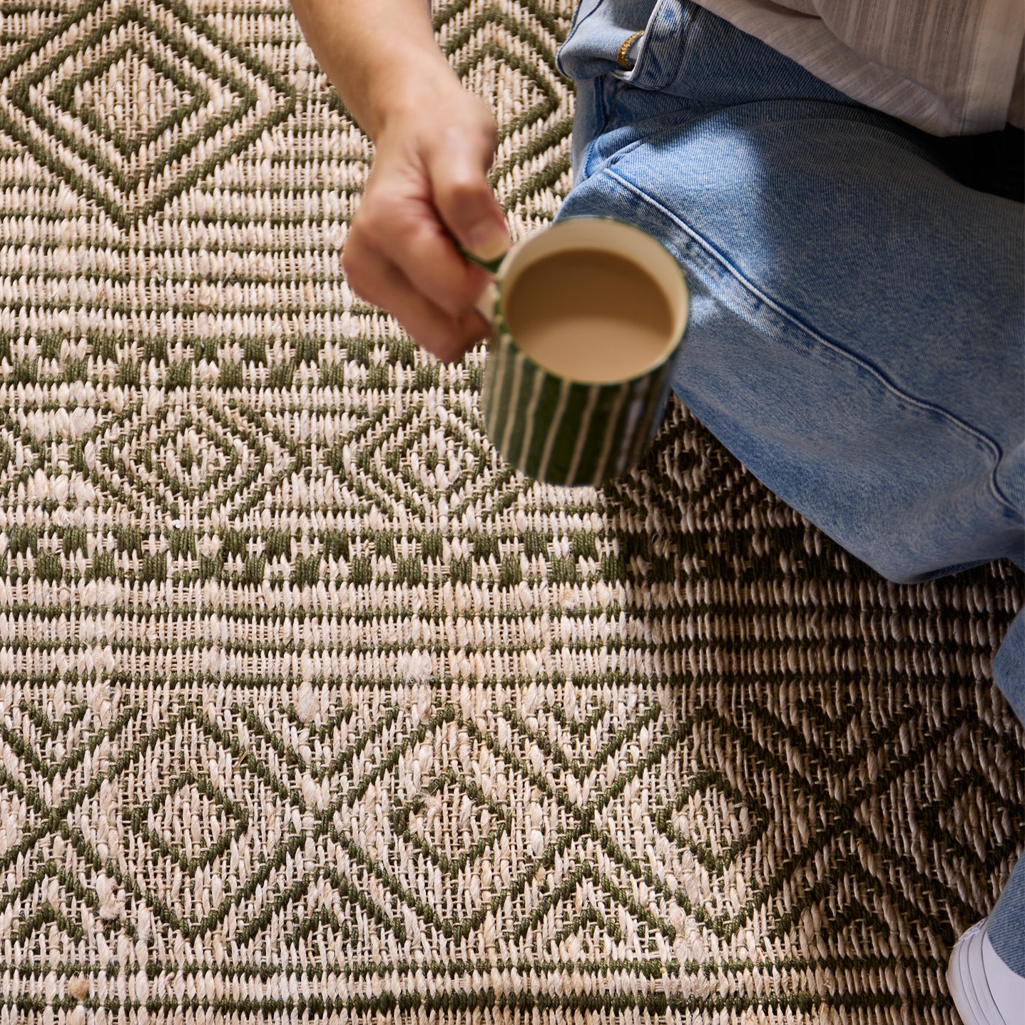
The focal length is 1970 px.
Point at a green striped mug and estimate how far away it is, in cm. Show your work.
Pixel: (581, 349)
Endpoints: (556, 481), (603, 217)
Apparent size = sqrt((603 - 556)^2 + (481 - 217)^2) = 268 px
True size: about 11.0 cm
Depth = focal length * true size / apparent size = 1970 * 11.0 / 268 = 80.9 cm
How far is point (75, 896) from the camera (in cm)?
109.2
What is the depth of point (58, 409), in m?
1.16
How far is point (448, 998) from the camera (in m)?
1.08
